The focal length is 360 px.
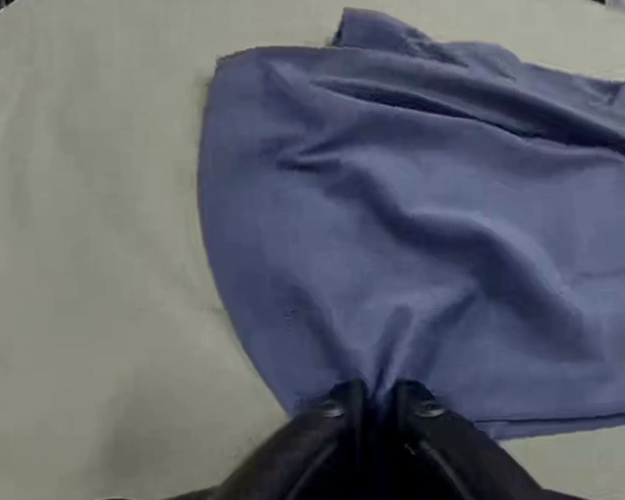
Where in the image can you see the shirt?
(491, 215)

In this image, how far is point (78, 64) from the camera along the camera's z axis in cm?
22.2

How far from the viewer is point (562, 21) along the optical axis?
34.1 centimetres

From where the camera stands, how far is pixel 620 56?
0.29m

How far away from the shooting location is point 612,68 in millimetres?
259

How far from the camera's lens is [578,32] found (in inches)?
12.46
